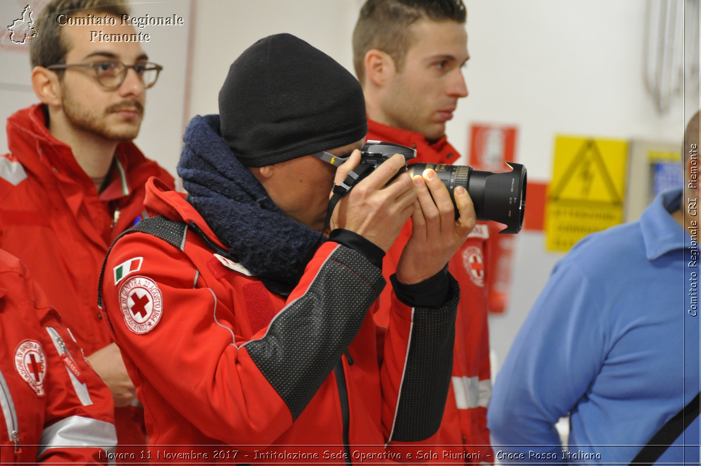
Seen from the camera, pixel <106, 35> lies at a depth of 1.94 meters.
The depth of the red jacket at <465, 323> exceeds that of the eyeglasses at <116, 72> by 0.32 meters.
The navy blue scarf has a depth from the camera of 1.65 meters.
The camera is separated from the dslr camera at <476, 183> by 1.70 meters.
